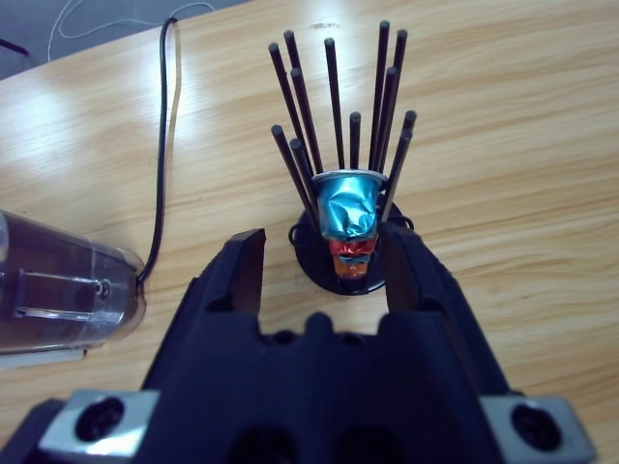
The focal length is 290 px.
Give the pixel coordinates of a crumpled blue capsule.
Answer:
(348,205)

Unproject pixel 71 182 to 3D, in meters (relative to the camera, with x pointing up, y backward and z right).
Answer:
(0.077, -0.345, -0.300)

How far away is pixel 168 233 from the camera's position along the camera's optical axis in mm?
313

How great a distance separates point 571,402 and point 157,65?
58.0cm

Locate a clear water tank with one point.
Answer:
[58, 291]

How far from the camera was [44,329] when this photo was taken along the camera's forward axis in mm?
198

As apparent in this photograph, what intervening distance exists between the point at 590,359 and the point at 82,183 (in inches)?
21.78

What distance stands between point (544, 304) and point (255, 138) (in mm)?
333

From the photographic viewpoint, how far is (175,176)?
1.082 ft

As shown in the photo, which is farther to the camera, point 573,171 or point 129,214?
point 129,214

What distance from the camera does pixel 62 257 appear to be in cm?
21.3

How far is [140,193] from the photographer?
0.33 meters

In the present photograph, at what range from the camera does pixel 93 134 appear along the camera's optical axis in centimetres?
36.0

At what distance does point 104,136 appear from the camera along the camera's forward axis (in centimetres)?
35.7

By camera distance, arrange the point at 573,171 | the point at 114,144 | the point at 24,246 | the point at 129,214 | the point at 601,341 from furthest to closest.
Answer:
the point at 114,144, the point at 129,214, the point at 573,171, the point at 601,341, the point at 24,246

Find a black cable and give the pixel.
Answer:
[162,146]

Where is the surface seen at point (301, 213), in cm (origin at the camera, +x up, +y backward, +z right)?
(3.4, -30.1, -1.7)

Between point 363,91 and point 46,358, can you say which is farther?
point 363,91

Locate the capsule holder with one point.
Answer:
[339,154]

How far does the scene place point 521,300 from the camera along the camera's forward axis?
0.26 m

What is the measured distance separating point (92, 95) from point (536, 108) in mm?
543
